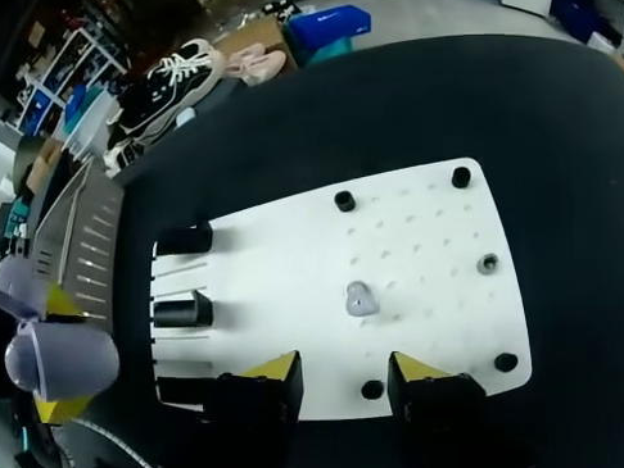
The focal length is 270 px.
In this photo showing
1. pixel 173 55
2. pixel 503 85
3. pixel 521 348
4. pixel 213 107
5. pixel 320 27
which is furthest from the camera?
pixel 320 27

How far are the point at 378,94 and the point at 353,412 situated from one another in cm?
25.8

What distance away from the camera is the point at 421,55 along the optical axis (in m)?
0.228

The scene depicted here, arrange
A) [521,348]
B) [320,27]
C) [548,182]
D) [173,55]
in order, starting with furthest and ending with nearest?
[320,27]
[173,55]
[548,182]
[521,348]

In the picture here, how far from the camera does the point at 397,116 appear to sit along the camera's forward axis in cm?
20.7

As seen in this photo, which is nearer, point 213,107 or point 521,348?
point 521,348

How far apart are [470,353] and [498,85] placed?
24.1cm

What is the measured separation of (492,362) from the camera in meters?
0.118

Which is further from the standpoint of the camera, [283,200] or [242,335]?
[283,200]

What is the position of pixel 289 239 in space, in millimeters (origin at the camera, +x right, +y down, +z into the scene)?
(-16, 4, 192)

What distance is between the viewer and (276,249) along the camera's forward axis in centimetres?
19.2

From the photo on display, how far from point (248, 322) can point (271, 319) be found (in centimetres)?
1.9

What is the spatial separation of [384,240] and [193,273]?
0.158 metres

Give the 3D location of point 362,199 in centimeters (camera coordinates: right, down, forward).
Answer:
(3.4, -2.4, 18.2)

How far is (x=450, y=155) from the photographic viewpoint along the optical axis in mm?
179

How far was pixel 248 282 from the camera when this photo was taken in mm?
192

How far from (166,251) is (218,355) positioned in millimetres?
95

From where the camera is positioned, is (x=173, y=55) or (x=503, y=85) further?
(x=173, y=55)

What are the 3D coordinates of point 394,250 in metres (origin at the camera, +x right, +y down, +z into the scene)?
(0.051, 0.010, 0.163)

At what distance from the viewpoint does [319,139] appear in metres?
0.225

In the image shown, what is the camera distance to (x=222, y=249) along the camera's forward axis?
8.29 inches

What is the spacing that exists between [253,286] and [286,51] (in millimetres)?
974

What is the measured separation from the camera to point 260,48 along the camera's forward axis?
0.729 m
